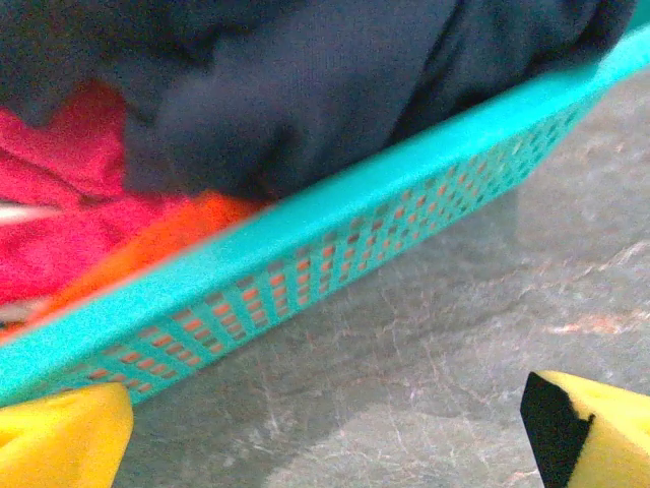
Q1. If a crop mistakenly cut the part of the teal basket at 181,329 out of the photo, which half was kept, left or right?
(a) right
(b) left
A1. (a)

Q2. Is the part of the teal basket at 181,329 lost if only the left half of the frame is kept?
(a) yes
(b) no
A2. (b)

